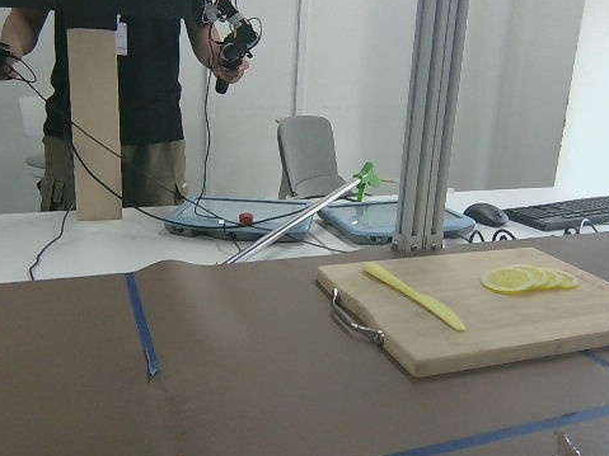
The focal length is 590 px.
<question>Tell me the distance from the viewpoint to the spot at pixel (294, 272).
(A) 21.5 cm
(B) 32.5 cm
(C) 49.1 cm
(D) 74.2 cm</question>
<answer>D</answer>
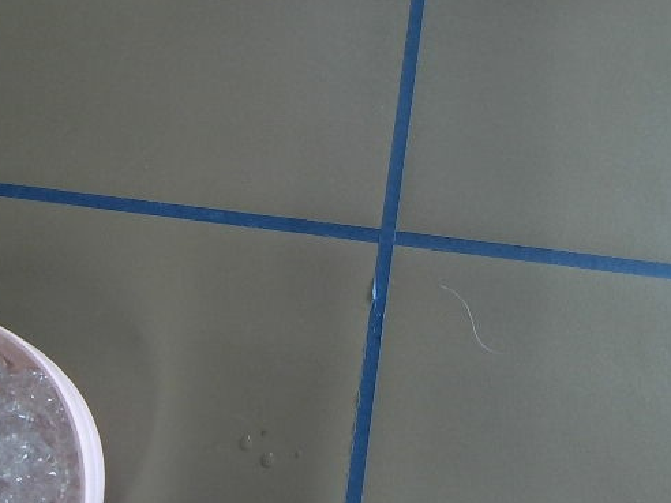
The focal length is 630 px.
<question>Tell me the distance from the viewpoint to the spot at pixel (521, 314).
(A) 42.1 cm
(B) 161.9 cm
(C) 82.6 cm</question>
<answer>A</answer>
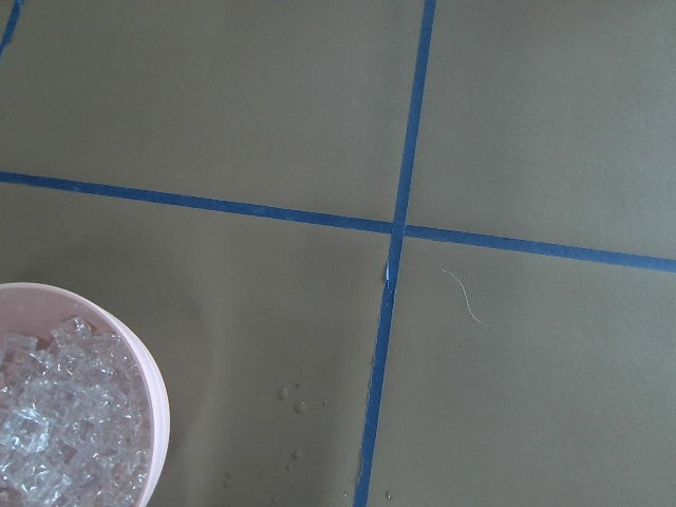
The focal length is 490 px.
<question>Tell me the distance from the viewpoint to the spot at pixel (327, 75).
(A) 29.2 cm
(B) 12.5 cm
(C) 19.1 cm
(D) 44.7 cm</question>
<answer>D</answer>
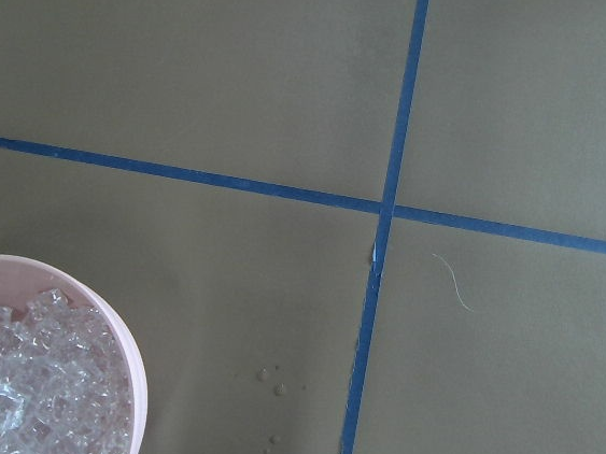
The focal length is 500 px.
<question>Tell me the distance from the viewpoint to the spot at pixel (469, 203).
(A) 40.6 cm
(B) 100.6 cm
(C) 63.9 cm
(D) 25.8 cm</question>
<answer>A</answer>
